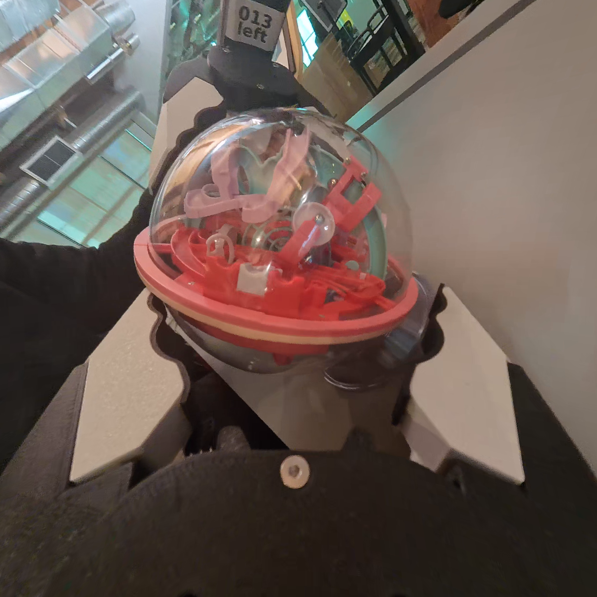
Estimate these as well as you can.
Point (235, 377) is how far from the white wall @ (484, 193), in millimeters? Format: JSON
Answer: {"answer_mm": 327}
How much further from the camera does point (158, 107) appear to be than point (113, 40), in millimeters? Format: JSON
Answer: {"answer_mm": 1111}
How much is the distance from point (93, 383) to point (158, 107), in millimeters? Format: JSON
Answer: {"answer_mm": 5916}
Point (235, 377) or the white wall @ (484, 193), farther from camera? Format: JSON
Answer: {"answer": "point (235, 377)"}
